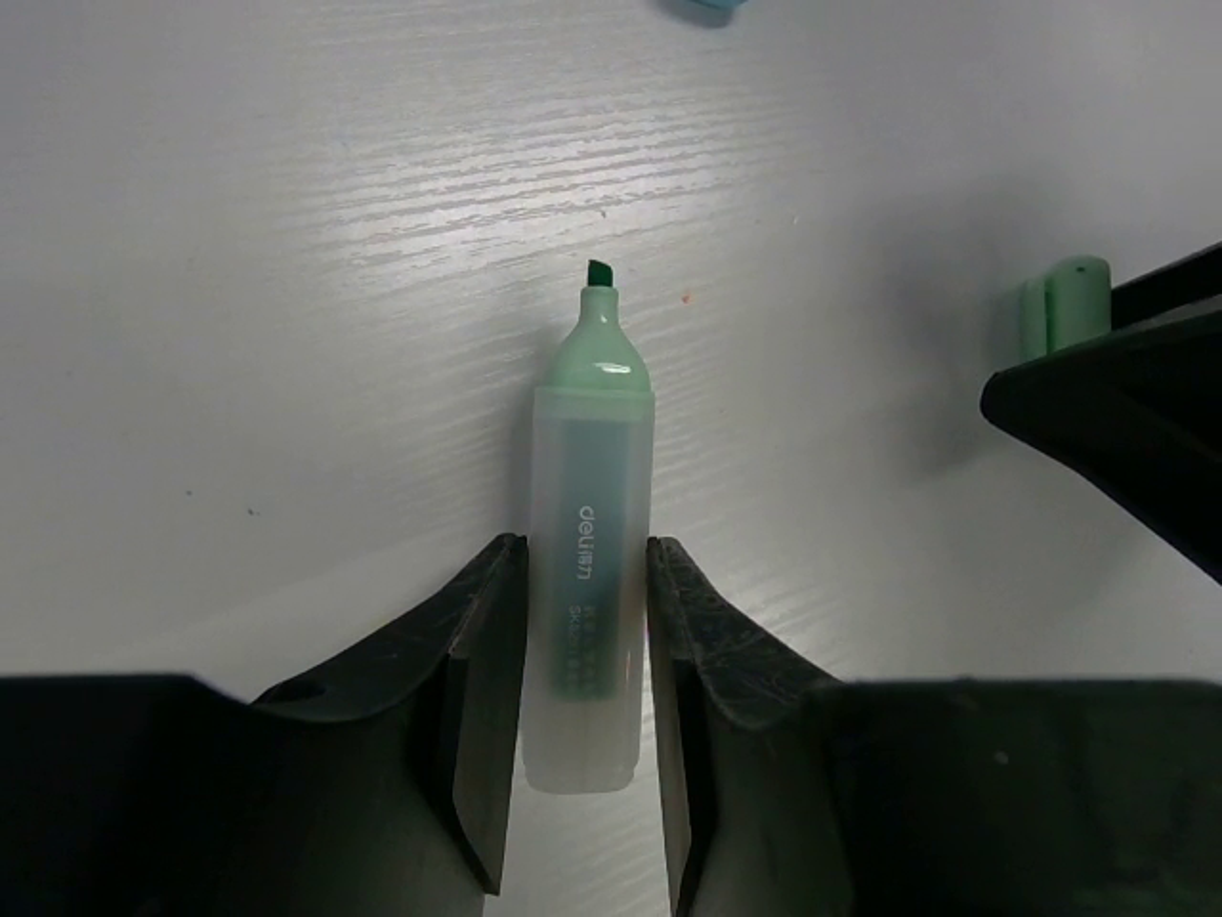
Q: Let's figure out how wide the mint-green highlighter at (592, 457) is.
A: around 2.3 cm
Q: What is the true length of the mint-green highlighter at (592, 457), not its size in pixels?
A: around 10.4 cm
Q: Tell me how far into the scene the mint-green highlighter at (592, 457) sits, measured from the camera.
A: around 14.0 cm
